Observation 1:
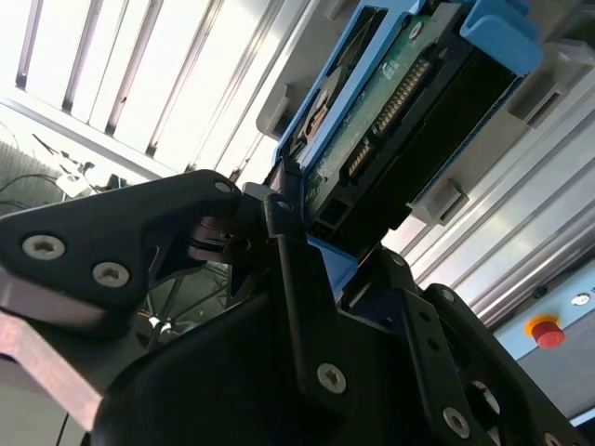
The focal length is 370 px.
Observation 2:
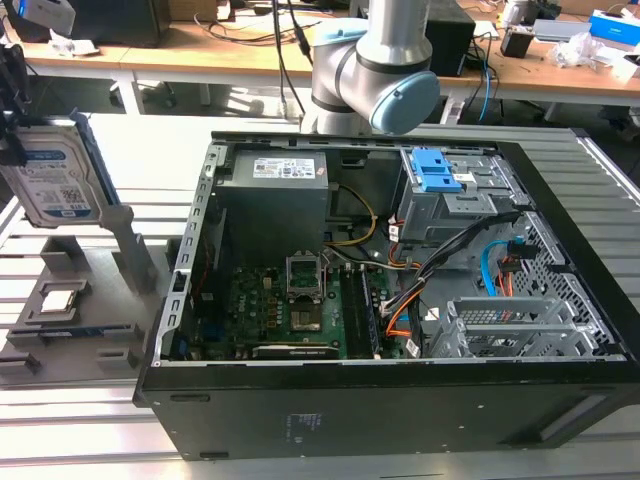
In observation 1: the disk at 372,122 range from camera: 4.6 inches.
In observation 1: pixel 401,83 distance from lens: 4.3 inches.
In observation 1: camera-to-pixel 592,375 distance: 18.0 inches.
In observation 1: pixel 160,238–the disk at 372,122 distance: 2.8 inches.
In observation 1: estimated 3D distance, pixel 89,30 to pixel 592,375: 26.1 inches.
